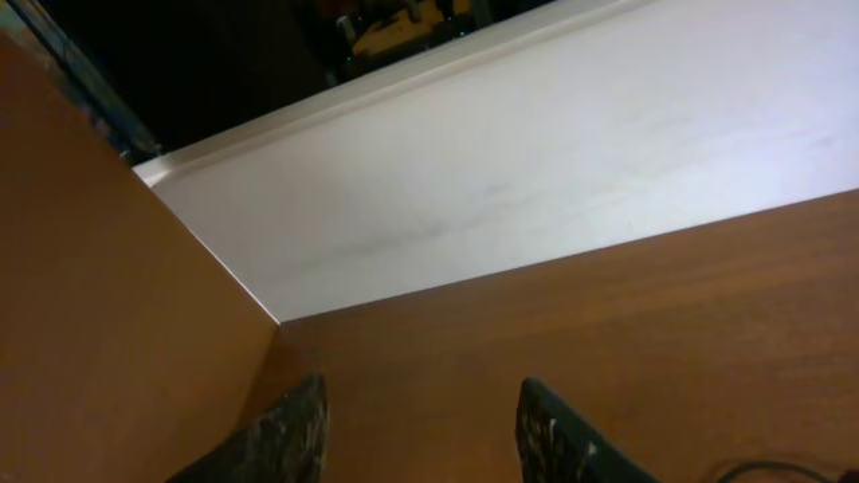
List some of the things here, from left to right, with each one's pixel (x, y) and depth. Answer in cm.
- brown wooden panel: [128, 352]; 58.8 cm
- brown wooden panel: [697, 352]; 54.9 cm

